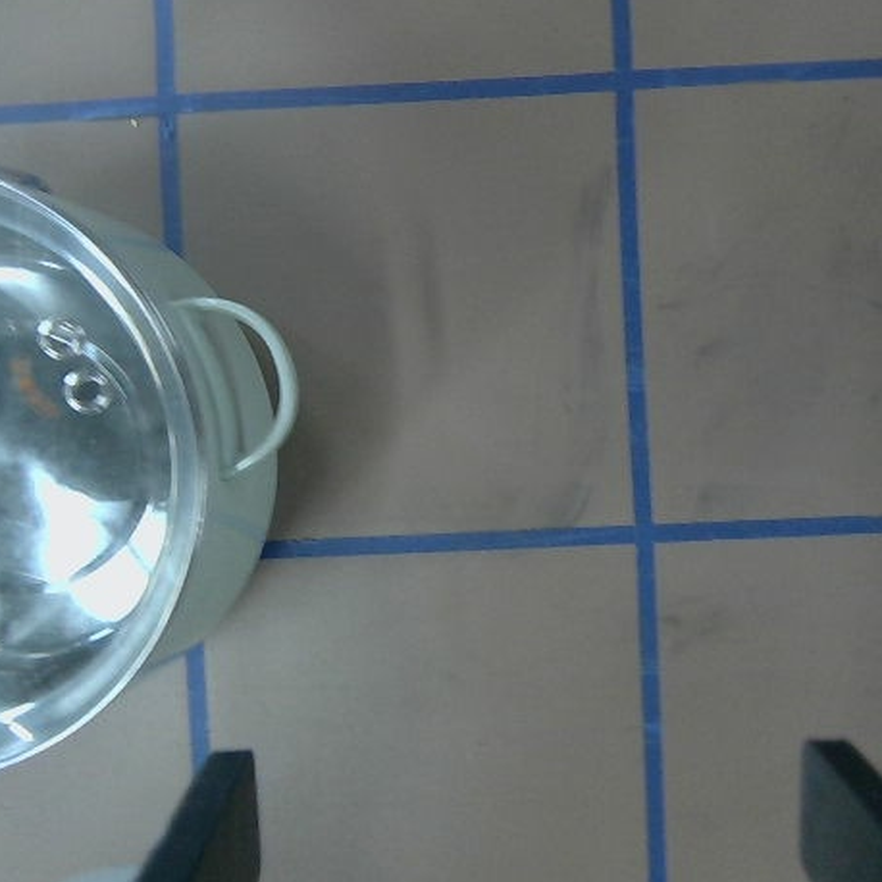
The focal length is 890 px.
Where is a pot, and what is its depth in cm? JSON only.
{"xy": [58, 430], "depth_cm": 38.8}
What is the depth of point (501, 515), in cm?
47.5
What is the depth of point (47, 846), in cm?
48.5
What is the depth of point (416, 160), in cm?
47.0
